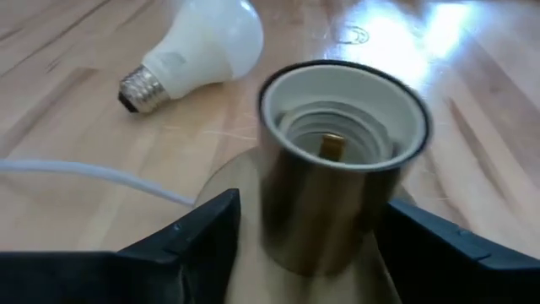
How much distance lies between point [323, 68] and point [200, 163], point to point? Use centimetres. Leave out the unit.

10.0

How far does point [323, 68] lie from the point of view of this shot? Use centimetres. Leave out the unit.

7.7

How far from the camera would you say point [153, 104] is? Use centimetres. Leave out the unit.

17.2

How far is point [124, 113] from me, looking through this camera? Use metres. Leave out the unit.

0.181

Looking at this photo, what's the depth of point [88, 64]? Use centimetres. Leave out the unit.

21.8

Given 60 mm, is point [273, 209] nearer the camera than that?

No.

